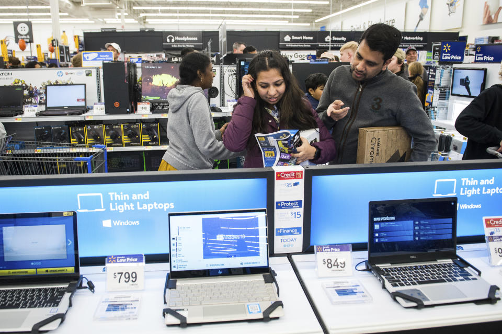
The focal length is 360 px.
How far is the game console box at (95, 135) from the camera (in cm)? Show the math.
Edge pixels: (95, 124), (95, 144)
Real size ≈ 23.3 cm
Apparent size = 144 - 124 = 20 px
Depth = focal length × real size / apparent size = 360 × 23.3 / 20 = 419.4 cm
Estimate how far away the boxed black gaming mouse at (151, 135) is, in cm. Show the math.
Edge pixels: (150, 122), (150, 145)
Real size ≈ 28.0 cm
Apparent size = 145 - 122 = 23 px
Depth = focal length × real size / apparent size = 360 × 28.0 / 23 = 438.3 cm
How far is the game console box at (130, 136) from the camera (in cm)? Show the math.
Edge pixels: (131, 122), (131, 146)
Real size ≈ 28.1 cm
Apparent size = 146 - 122 = 24 px
Depth = focal length × real size / apparent size = 360 × 28.1 / 24 = 421.5 cm
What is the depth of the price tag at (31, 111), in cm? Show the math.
Edge pixels: (23, 110), (38, 110)
Real size ≈ 17.2 cm
Apparent size = 38 - 23 = 15 px
Depth = focal length × real size / apparent size = 360 × 17.2 / 15 = 412.8 cm
